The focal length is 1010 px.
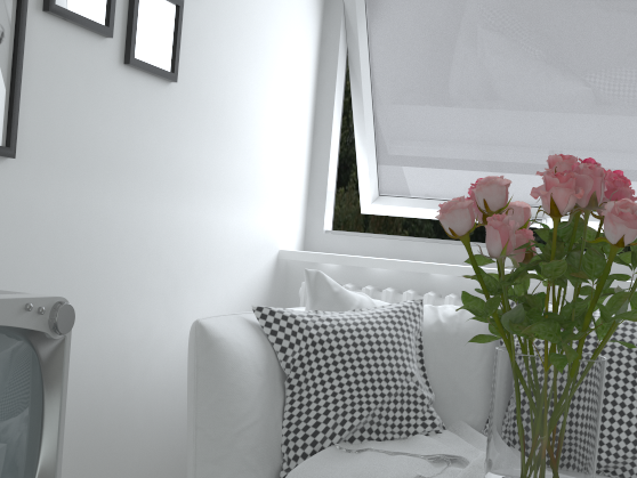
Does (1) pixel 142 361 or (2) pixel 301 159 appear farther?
(2) pixel 301 159

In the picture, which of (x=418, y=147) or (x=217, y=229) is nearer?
(x=217, y=229)

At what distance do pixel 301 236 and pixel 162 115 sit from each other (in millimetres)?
1014

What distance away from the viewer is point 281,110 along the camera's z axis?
310 cm

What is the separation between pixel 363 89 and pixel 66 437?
5.79 feet

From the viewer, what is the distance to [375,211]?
3696 mm

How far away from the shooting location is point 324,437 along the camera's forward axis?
2.33 metres

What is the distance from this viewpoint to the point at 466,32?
329cm

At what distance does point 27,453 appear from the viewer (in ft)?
4.55

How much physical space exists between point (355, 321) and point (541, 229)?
1.08 m

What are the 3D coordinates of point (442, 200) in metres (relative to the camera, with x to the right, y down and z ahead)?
(0.44, -0.14, 3.61)

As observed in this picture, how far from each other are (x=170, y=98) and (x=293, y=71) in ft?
2.59

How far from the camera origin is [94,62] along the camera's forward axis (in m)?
2.15

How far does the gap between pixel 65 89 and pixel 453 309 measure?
1.17 meters

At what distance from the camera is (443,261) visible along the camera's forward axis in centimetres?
321

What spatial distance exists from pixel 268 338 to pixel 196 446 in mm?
349

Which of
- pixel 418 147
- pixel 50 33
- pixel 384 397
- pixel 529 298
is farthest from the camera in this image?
pixel 418 147

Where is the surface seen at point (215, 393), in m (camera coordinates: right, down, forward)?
(-0.22, 0.33, 2.19)

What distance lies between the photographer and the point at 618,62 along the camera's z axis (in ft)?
10.4

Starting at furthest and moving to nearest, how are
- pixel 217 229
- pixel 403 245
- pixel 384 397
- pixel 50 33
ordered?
pixel 403 245
pixel 217 229
pixel 384 397
pixel 50 33

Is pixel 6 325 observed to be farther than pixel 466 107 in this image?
No

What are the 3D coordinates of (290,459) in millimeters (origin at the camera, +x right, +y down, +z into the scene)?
(-65, 509, 2323)

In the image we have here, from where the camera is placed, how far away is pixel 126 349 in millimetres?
2348
